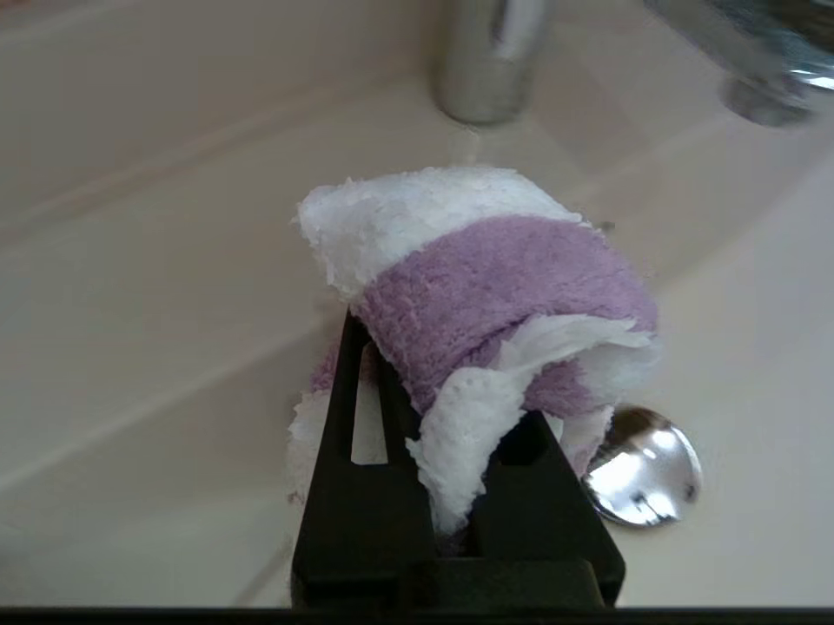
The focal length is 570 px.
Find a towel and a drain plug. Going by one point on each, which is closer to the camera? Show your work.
Towel: at (486, 286), depth ≈ 8.6 cm
Drain plug: at (643, 468), depth ≈ 30.9 cm
Compare the depths: 8.6 < 30.9
Answer: towel
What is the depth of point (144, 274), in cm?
26.7
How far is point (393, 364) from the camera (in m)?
0.092
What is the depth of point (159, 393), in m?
0.242
